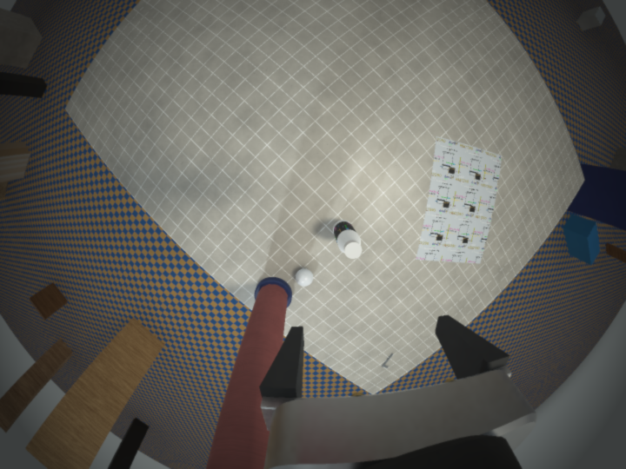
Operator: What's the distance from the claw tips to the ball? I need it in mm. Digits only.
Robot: 427
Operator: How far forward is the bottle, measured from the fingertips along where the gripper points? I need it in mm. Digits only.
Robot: 318
